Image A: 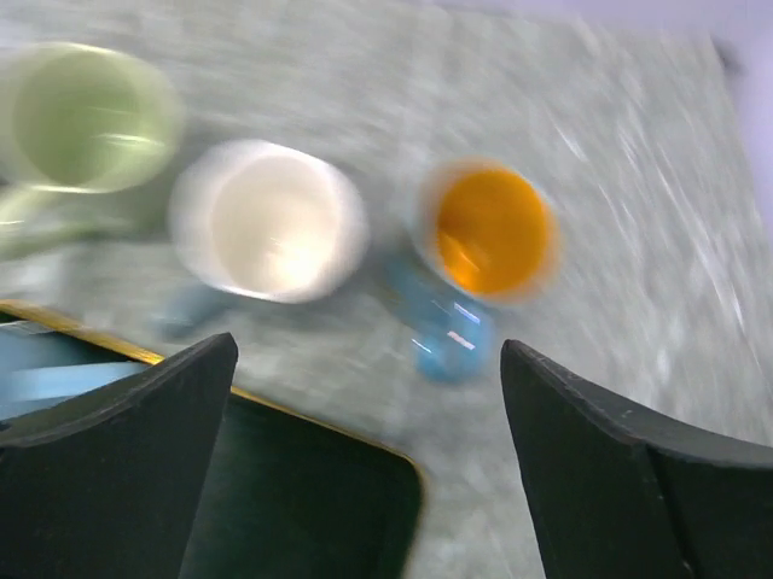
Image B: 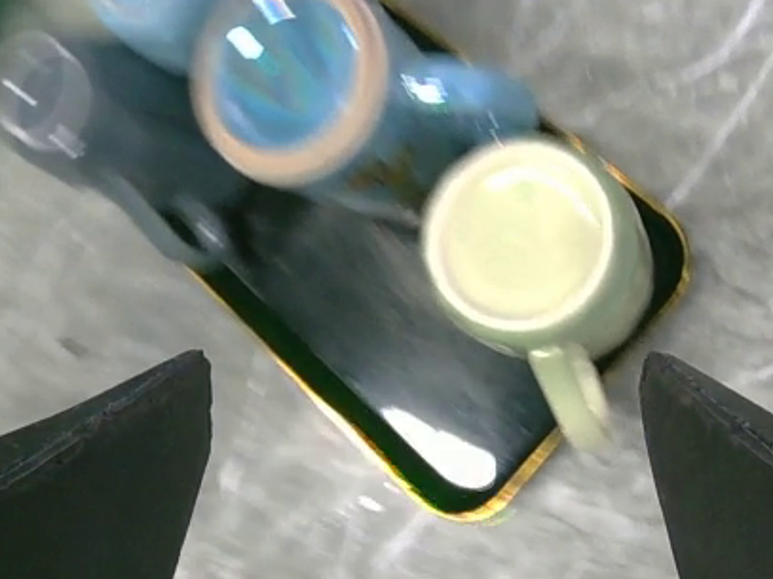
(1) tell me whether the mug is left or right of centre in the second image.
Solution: Right
